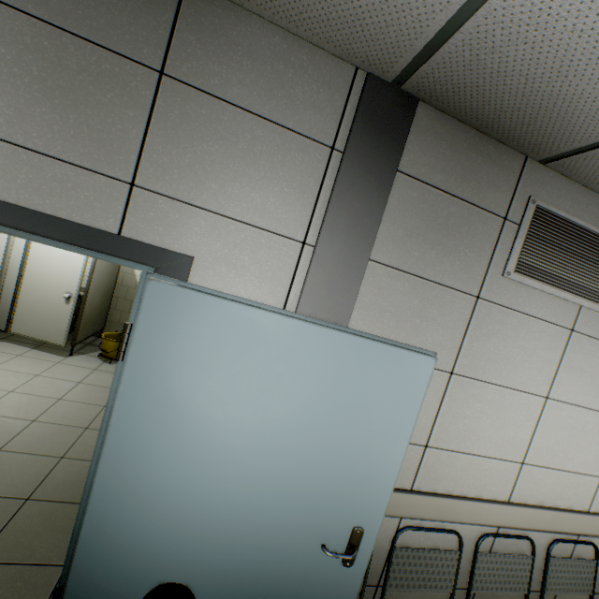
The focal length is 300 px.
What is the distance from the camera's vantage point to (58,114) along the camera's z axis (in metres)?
1.22

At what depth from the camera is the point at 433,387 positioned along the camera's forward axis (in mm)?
1824

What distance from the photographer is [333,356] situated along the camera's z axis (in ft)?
4.76

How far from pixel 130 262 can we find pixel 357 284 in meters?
1.10

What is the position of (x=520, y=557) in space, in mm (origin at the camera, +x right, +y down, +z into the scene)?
(1550, 1806, 2098)

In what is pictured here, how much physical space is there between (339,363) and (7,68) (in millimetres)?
1823

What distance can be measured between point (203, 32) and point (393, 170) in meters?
1.06

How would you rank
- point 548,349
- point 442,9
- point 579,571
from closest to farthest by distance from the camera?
point 442,9
point 548,349
point 579,571

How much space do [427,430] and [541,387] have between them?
0.88 metres

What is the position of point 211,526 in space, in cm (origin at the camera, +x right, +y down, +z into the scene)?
(-43, 111, 146)

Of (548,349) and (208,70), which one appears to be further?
(548,349)

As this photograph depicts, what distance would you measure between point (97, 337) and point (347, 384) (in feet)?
19.9

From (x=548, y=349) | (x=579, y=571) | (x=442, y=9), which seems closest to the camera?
(x=442, y=9)

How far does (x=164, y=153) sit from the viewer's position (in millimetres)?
1327

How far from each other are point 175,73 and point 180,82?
0.04 metres

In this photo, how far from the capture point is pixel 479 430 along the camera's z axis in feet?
6.40

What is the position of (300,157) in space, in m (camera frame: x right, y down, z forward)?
(0.01, -0.69, 1.46)

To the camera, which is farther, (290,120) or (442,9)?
(290,120)

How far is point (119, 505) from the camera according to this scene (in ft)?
4.54

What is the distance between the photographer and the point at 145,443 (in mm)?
1368

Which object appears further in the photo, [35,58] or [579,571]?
[579,571]

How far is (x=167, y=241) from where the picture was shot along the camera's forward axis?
138cm

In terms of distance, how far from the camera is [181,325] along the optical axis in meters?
1.33
